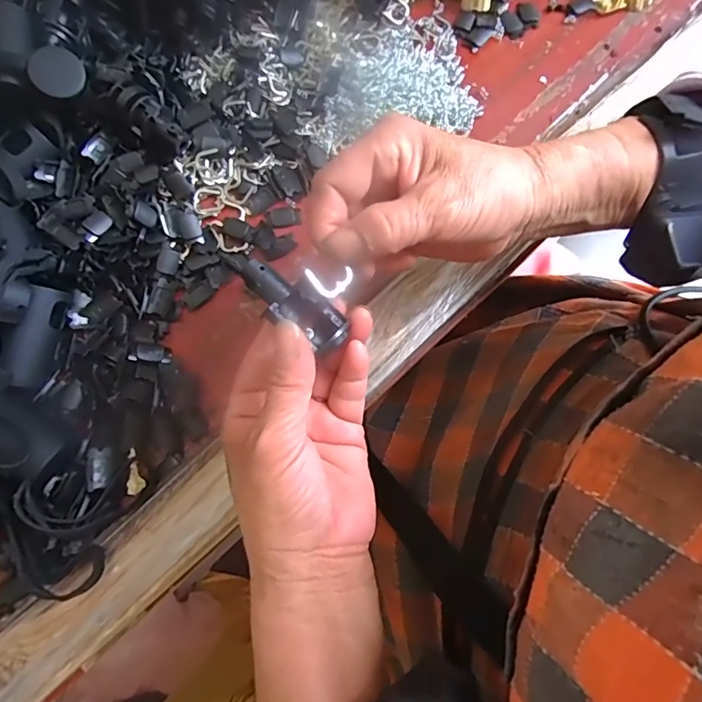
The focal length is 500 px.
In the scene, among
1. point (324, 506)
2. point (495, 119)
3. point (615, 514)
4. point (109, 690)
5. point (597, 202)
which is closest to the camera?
point (615, 514)

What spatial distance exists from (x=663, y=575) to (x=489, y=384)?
20.1 cm

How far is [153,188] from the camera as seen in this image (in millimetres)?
322

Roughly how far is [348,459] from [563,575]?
101mm

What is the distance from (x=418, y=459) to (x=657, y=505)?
196mm

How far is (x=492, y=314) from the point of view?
41.2 centimetres

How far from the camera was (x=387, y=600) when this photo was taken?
0.32 metres

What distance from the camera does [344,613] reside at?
202mm

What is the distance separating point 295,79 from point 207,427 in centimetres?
25.3

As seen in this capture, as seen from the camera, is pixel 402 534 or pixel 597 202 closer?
pixel 597 202

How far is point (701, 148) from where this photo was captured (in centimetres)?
22.5

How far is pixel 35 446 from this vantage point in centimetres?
27.8

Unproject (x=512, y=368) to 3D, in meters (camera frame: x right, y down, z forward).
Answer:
(0.106, 0.011, 0.326)

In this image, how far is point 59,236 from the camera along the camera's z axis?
0.31m

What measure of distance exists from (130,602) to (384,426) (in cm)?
19.5

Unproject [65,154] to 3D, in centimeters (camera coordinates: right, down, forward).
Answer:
(-19.1, -13.2, 32.8)

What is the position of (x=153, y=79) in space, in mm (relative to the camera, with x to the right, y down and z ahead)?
(-133, -184, 328)

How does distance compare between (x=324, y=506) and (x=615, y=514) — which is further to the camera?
(x=324, y=506)

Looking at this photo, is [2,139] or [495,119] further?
[495,119]

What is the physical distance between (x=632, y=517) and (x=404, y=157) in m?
0.15

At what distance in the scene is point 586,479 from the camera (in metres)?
0.17

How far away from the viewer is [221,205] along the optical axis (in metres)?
0.34

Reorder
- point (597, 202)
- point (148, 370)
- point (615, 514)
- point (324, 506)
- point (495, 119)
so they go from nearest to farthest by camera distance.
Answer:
point (615, 514) → point (324, 506) → point (597, 202) → point (148, 370) → point (495, 119)
